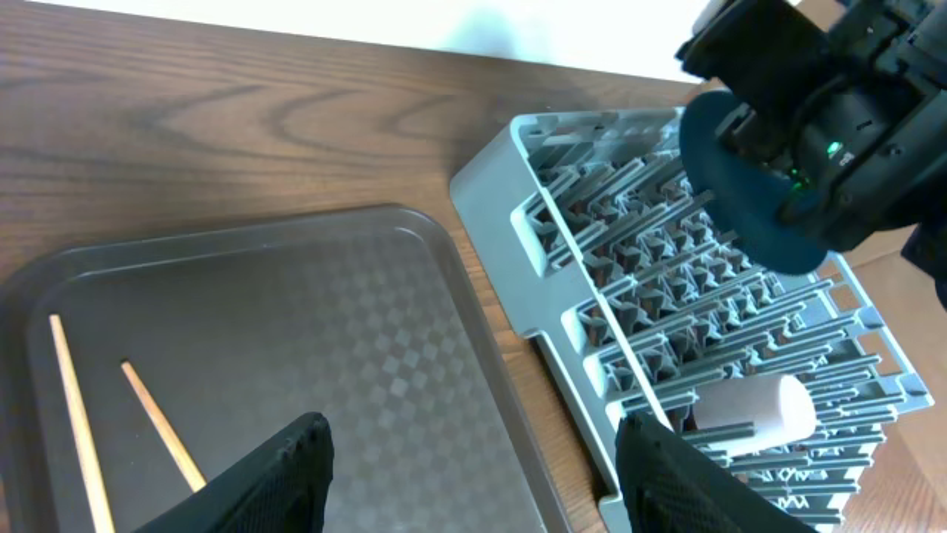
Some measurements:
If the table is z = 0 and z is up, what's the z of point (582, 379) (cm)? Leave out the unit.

4.9

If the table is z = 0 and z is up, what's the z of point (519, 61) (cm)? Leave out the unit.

0.0

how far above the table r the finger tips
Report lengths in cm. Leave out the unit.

25.7

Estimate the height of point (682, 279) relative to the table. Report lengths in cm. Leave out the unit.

2.0

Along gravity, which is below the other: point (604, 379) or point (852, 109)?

point (604, 379)

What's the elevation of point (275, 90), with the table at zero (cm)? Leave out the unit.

0.0

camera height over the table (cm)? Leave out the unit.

34.4

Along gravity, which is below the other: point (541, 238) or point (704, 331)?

point (704, 331)

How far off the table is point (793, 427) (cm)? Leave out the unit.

10.8

